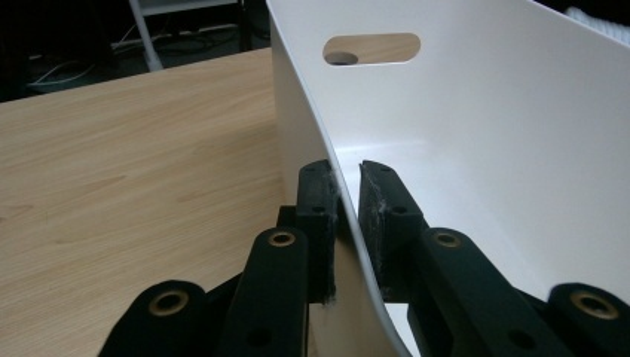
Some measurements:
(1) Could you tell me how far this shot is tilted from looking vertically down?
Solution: 45 deg
